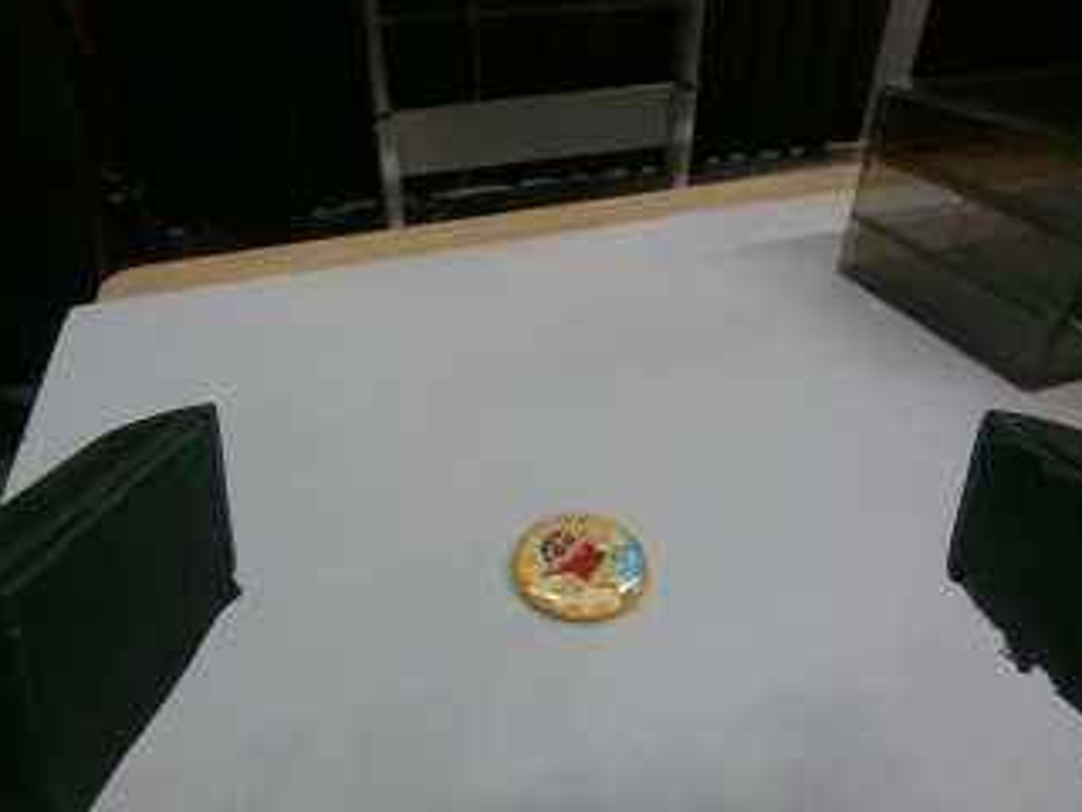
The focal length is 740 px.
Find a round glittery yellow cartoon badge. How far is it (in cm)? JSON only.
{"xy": [576, 563], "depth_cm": 23.9}
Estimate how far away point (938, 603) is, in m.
0.229
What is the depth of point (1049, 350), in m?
0.309
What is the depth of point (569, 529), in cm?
25.1
